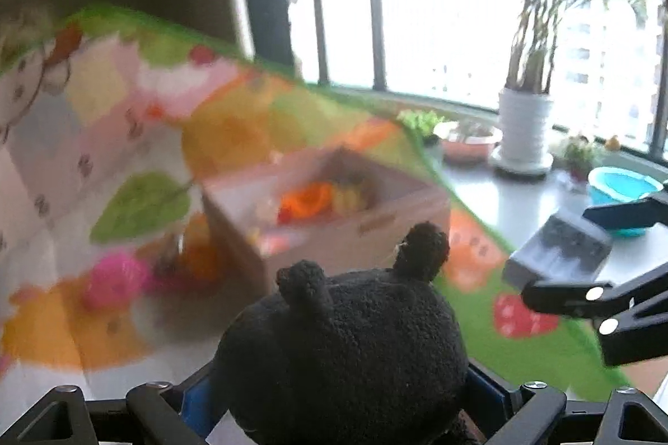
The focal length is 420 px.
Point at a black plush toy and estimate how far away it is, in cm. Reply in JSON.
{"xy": [347, 370], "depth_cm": 10.0}
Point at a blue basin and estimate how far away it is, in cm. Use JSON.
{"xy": [609, 183], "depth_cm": 150.8}
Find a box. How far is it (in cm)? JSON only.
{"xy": [363, 239], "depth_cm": 35.7}
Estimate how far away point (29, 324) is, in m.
0.34
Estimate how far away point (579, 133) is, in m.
1.81
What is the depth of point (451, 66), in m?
2.53
